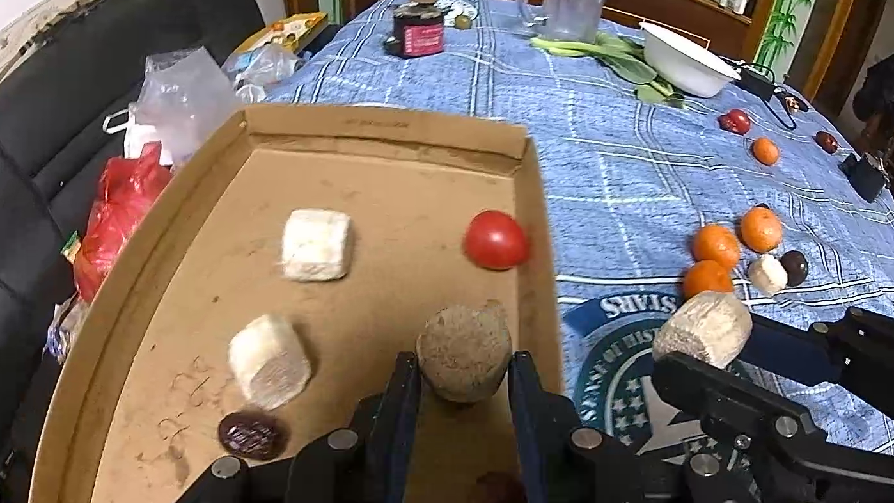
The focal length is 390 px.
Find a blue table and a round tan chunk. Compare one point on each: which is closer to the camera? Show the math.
Blue table: at (627, 188), depth ≈ 25.7 cm
Round tan chunk: at (463, 351), depth ≈ 11.2 cm
Depths: 11.2 < 25.7
Closer: round tan chunk
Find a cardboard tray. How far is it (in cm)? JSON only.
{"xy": [147, 316], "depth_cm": 15.5}
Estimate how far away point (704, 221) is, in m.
0.252
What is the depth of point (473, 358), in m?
0.111
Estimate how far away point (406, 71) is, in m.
0.331
